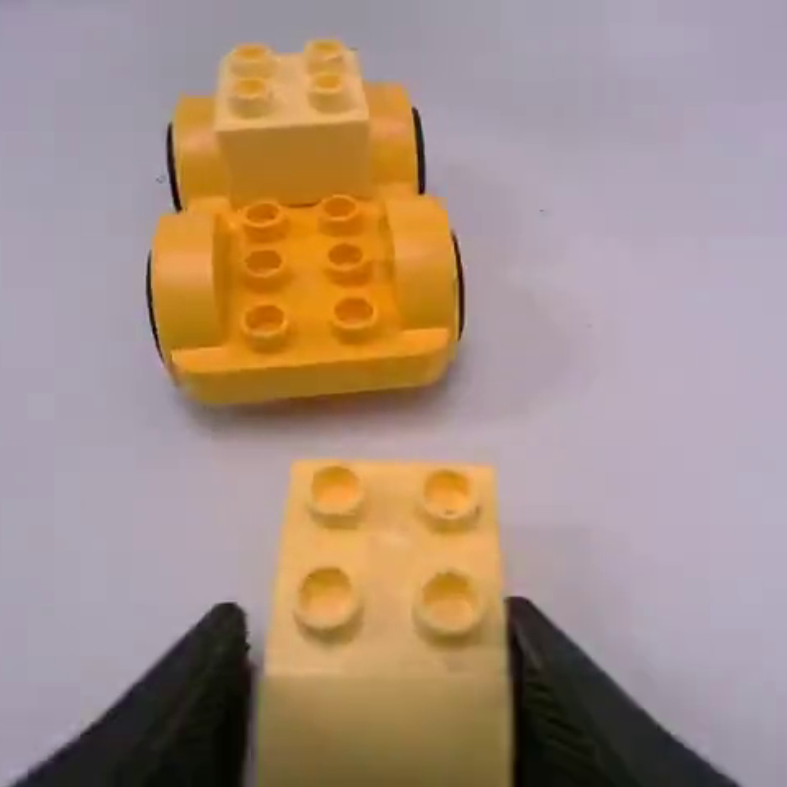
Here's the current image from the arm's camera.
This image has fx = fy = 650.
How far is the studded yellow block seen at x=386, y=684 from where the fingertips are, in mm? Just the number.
15
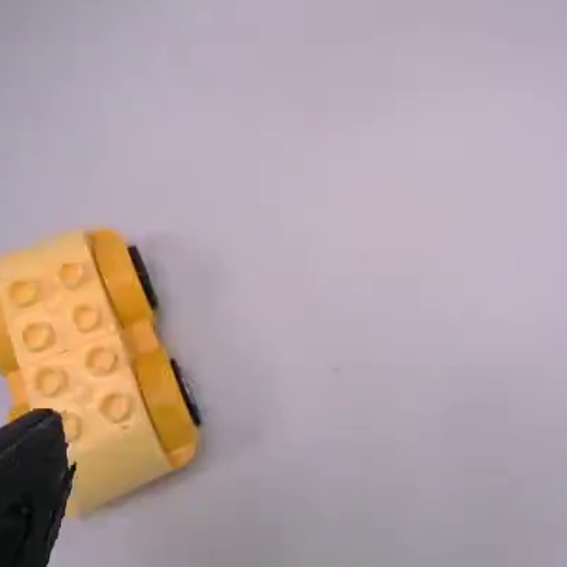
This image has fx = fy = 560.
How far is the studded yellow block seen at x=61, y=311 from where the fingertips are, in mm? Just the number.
127
